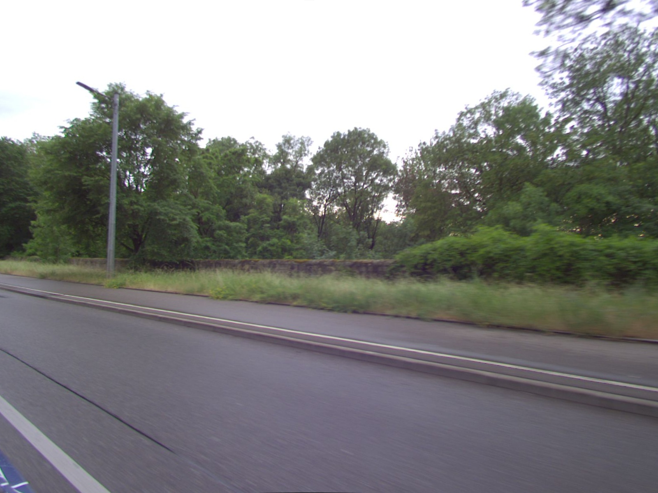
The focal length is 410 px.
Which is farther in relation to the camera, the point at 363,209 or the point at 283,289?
the point at 363,209

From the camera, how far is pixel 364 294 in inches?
379

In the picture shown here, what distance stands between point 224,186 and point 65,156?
1685 cm

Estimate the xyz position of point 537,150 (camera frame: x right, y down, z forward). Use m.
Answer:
(11.59, -5.19, 23.32)

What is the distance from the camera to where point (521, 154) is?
25.9 metres

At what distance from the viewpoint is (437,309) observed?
26.8ft

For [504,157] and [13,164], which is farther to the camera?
[13,164]

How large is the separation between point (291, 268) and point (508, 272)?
28.7 feet

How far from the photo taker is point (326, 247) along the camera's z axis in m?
17.9

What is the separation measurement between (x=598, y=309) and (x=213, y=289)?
9.86 meters

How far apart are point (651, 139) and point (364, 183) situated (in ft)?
80.0

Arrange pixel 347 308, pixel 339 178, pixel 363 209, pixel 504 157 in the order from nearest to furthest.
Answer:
1. pixel 347 308
2. pixel 504 157
3. pixel 339 178
4. pixel 363 209

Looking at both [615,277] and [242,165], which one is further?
[242,165]

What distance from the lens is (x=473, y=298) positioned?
8.50m

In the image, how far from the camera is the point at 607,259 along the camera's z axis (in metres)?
10.2

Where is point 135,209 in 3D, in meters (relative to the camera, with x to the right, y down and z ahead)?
(-9.40, -1.73, 19.53)

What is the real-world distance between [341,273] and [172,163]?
12663 millimetres

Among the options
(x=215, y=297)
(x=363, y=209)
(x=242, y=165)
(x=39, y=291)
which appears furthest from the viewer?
(x=363, y=209)

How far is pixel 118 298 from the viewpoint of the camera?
12.7 meters

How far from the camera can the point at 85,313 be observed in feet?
33.2

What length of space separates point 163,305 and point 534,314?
8.72 m

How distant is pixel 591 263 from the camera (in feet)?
33.8

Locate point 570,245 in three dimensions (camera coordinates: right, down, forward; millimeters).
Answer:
(6179, -22, 10782)
